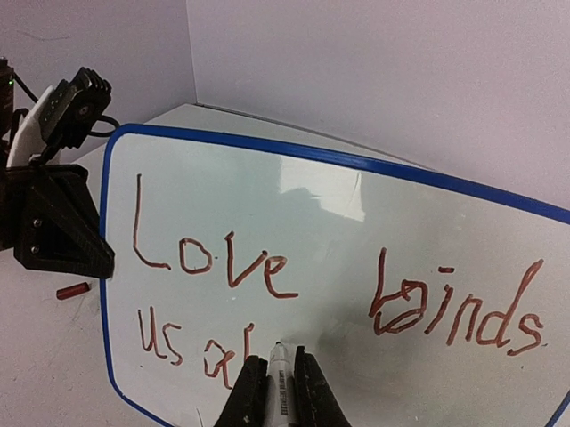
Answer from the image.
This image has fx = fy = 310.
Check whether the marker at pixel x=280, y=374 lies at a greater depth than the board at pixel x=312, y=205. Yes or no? no
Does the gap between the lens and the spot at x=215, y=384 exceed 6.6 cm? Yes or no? yes
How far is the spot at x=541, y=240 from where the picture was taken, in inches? Close to 4 in.
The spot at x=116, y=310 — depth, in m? About 0.18 m.
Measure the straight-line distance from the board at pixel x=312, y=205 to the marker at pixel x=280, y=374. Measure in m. Close to 0.07 m.
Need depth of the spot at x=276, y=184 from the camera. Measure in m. Approximately 0.13 m.
